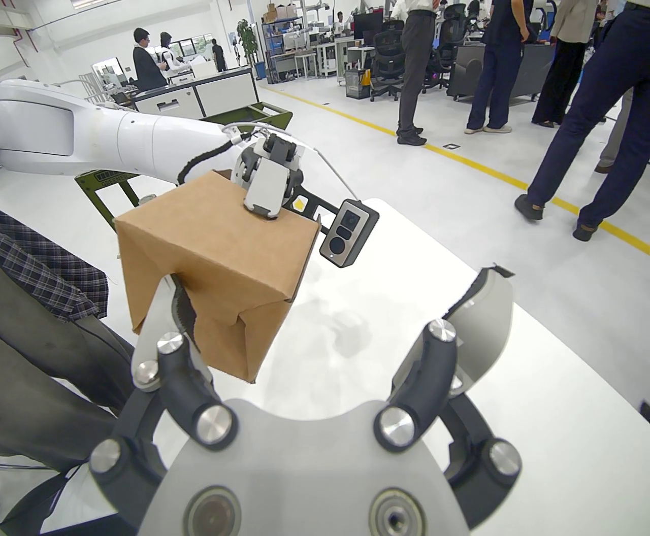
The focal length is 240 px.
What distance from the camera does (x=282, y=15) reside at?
401.3cm

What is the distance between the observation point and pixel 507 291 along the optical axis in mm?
82

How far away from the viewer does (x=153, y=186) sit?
87.20 inches

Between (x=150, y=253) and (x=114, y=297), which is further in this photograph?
(x=114, y=297)

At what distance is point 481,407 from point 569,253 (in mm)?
1327

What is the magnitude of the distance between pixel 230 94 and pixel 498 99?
2.107m

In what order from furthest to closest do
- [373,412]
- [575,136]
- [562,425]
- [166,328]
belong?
[575,136], [562,425], [166,328], [373,412]

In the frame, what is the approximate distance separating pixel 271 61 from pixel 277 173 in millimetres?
5499

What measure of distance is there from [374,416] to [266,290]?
0.067m

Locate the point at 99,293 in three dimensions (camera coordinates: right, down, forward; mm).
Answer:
(-593, 110, 625)

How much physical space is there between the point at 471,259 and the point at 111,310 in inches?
73.77

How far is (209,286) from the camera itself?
0.114 meters

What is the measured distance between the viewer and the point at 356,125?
2.672 metres

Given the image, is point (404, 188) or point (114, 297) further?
point (404, 188)

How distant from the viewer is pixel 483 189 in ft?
5.135

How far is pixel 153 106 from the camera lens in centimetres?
120.9

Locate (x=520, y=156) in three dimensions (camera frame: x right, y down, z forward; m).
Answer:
(1.579, -0.753, 1.801)

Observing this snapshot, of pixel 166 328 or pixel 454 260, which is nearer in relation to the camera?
pixel 166 328

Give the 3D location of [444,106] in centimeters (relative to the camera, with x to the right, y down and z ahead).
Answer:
(149.9, -174.9, 281.4)

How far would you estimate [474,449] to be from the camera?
0.065 m

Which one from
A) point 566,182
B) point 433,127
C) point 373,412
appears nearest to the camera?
point 373,412

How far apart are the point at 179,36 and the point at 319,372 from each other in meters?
6.027

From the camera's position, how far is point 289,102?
3657 millimetres
